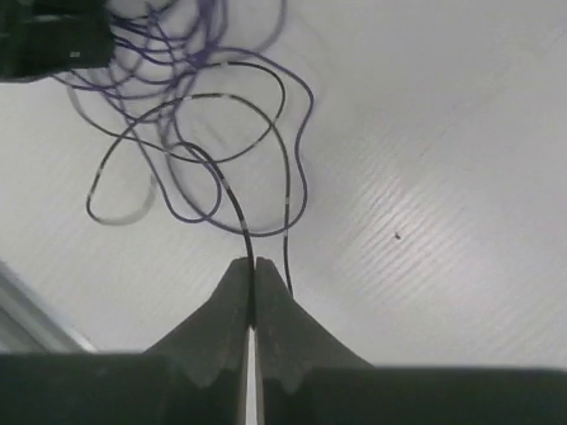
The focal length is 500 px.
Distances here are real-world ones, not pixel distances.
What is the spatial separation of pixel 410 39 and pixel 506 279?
138 millimetres

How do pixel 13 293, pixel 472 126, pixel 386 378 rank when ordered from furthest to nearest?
pixel 13 293
pixel 472 126
pixel 386 378

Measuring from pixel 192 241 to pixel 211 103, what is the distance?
3.05 inches

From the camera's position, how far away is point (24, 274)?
283mm

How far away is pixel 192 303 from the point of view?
280mm

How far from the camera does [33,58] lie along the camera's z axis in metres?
0.181

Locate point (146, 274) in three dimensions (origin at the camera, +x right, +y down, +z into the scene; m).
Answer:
(-0.079, 0.036, 0.279)

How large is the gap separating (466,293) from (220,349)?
222mm

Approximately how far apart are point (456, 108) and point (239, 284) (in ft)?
0.619

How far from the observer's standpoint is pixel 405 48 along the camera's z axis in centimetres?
26.0

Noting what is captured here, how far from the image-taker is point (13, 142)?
27.4cm

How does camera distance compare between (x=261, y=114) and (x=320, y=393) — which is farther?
(x=261, y=114)

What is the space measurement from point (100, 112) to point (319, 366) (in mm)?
237

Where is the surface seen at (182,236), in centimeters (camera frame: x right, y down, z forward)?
(-5.8, 1.4, 27.6)

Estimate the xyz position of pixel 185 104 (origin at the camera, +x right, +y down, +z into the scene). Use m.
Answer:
(-0.054, -0.059, 0.268)

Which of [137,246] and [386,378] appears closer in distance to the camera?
[386,378]

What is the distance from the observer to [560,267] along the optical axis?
0.884ft

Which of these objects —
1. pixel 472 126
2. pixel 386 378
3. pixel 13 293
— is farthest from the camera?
pixel 13 293

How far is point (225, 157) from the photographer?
0.886 ft

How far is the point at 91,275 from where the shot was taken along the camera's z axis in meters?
0.281

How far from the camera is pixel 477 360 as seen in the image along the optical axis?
0.277m

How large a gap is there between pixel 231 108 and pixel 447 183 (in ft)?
0.403

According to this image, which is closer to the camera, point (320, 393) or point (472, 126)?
point (320, 393)
